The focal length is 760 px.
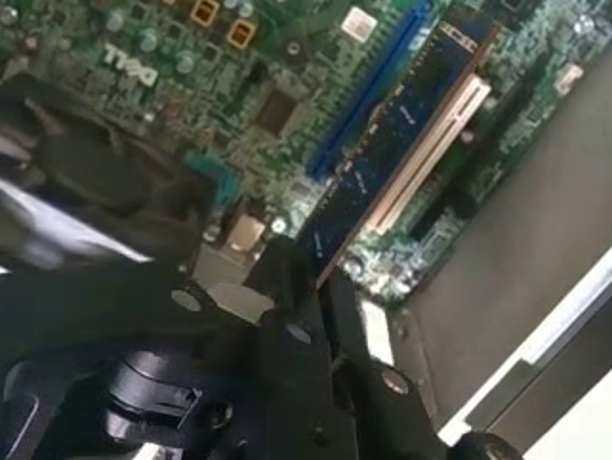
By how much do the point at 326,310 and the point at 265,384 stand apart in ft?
0.14

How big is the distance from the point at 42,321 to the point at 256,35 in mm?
280

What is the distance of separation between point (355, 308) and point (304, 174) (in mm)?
240

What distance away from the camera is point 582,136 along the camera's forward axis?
1.097 ft

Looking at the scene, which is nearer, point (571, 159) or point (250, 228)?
point (571, 159)

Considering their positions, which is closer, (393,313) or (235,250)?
(235,250)

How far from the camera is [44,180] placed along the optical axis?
0.25 metres

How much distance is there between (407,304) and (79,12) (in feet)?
0.72

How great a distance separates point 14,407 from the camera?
0.274ft

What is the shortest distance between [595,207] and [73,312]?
0.807ft

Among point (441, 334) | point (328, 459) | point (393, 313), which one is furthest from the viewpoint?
point (393, 313)

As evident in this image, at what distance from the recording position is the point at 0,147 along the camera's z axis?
250mm

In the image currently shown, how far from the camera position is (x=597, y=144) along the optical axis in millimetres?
320

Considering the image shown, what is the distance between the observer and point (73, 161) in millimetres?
272

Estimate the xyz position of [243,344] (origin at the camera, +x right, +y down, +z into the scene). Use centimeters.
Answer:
(-1.0, 1.8, 11.8)

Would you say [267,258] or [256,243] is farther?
[256,243]

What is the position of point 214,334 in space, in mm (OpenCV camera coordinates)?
(-13, 15, 109)

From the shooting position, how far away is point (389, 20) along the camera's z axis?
1.150 ft

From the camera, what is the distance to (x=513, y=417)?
0.25m

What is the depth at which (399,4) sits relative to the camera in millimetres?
348

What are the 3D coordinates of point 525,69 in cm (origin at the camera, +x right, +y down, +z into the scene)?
(10.0, -7.3, 35.9)

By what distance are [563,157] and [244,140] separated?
0.15m

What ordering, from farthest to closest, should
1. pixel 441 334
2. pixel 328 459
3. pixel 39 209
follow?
pixel 441 334, pixel 39 209, pixel 328 459
